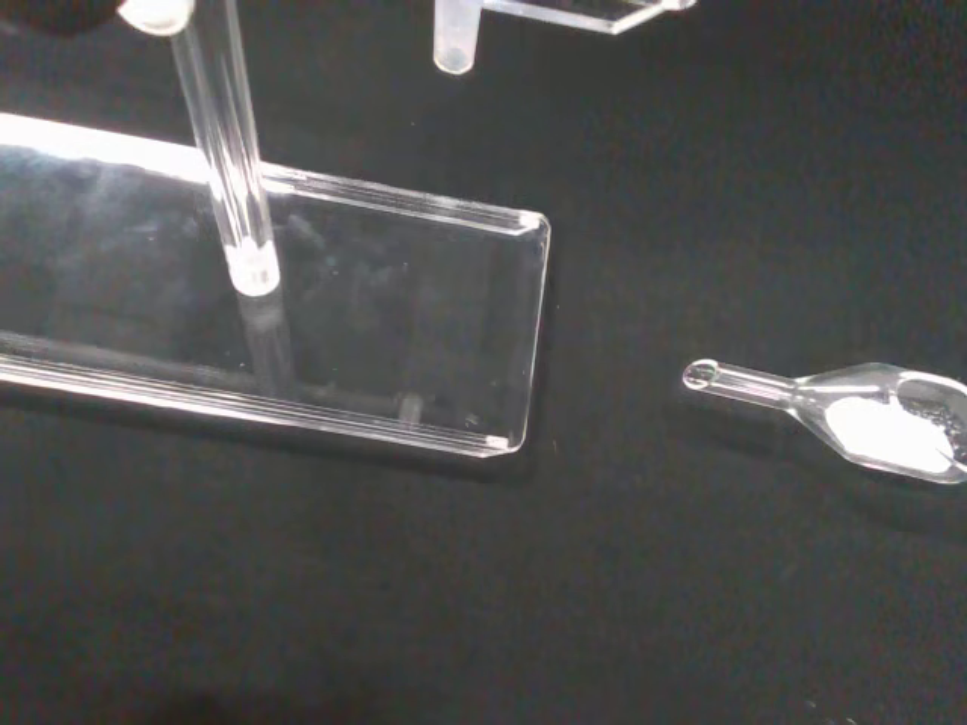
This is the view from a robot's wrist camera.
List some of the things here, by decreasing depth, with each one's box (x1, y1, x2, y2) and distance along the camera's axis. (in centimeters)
clear rectangular tray: [0, 115, 550, 458]; 32.3 cm
clear plastic object: [683, 359, 967, 485]; 31.5 cm

